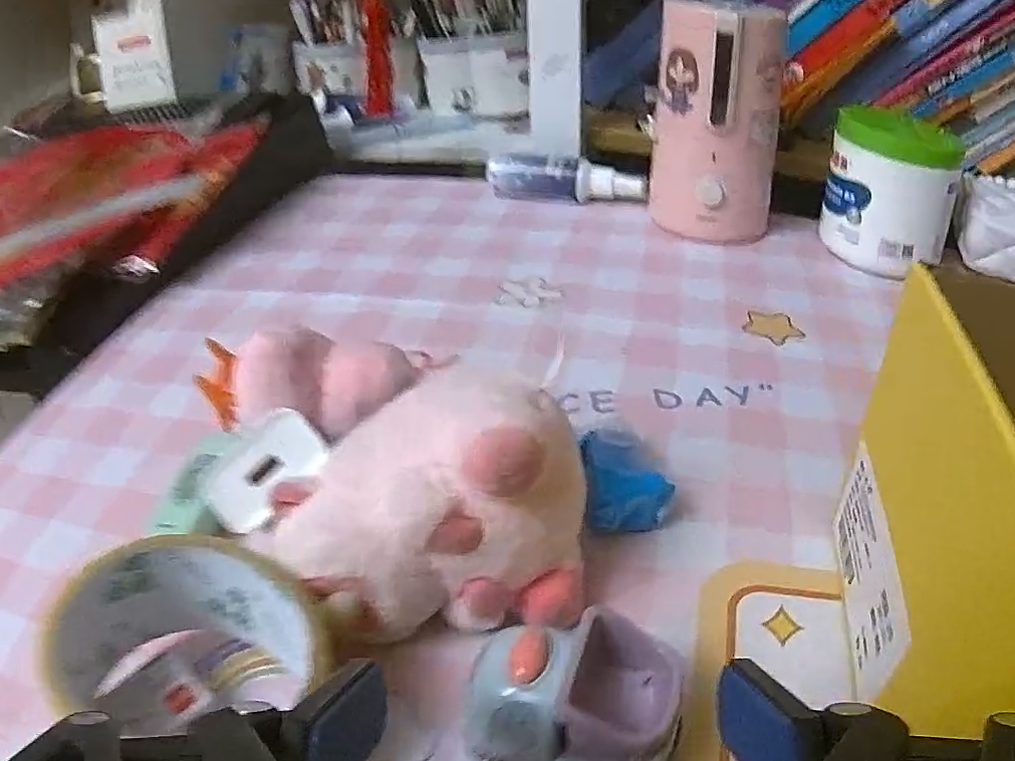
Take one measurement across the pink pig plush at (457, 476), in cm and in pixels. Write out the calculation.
True size ≈ 8.9 cm
Edge pixels: (306, 490), (580, 466)
Size in pixels = √((580 − 306)² + (490 − 466)²) = 275 px
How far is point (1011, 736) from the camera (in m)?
0.079
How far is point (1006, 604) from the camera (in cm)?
13.8
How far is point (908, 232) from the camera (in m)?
0.436
